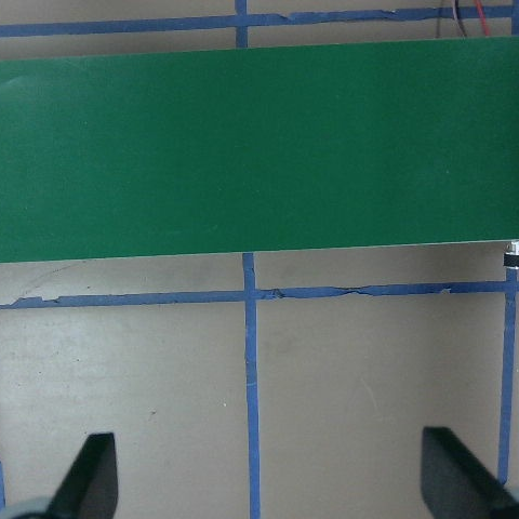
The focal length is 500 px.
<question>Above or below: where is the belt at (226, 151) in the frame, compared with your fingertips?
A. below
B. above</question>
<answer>B</answer>
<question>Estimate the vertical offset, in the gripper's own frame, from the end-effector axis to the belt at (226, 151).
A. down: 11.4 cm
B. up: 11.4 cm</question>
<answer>B</answer>
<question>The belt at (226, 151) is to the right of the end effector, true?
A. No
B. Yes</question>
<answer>A</answer>
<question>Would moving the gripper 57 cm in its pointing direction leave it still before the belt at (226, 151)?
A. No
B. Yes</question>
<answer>A</answer>
